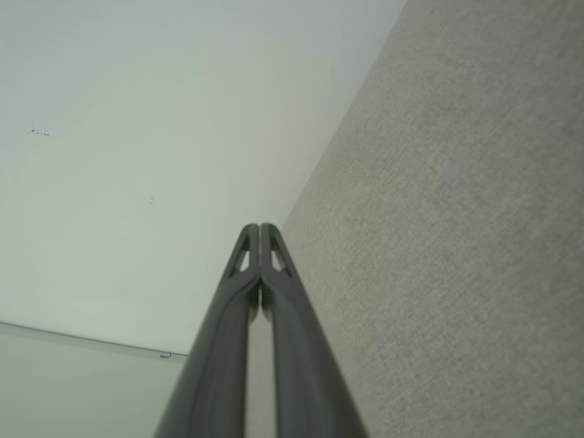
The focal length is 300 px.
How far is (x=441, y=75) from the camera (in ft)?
0.773

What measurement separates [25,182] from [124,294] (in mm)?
378

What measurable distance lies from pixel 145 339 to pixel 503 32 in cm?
107.3

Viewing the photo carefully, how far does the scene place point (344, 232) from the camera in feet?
0.974

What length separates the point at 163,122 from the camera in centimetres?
55.8

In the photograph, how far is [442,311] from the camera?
17.7cm

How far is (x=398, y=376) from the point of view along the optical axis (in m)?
0.191

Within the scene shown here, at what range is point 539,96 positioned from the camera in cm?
16.3

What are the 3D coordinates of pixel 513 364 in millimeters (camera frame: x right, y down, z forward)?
(98, 65, 141)

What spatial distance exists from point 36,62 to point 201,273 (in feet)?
1.875

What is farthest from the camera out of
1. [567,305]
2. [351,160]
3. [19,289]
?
[19,289]

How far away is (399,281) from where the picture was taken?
21.2 cm

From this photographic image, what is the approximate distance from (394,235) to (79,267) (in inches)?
32.08

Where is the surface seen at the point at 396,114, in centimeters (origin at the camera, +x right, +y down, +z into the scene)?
(9.2, -9.2, 27.5)

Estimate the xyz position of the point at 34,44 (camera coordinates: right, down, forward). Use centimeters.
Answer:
(-44.8, -30.6, 45.6)

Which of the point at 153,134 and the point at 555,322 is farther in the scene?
the point at 153,134

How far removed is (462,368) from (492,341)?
2.1 centimetres

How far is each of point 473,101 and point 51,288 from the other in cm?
100.2

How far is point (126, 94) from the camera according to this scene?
52.0cm

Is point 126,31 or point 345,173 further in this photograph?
point 126,31

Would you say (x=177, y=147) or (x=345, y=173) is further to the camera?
(x=177, y=147)

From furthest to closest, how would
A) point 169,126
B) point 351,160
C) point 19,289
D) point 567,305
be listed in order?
point 19,289, point 169,126, point 351,160, point 567,305

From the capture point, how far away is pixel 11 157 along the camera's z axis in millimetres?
552
